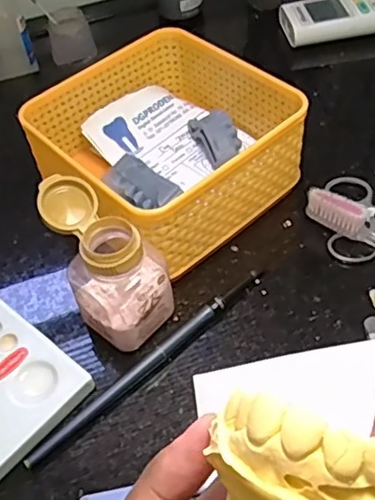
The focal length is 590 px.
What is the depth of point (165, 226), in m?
0.342
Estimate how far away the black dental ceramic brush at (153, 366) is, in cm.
31.1
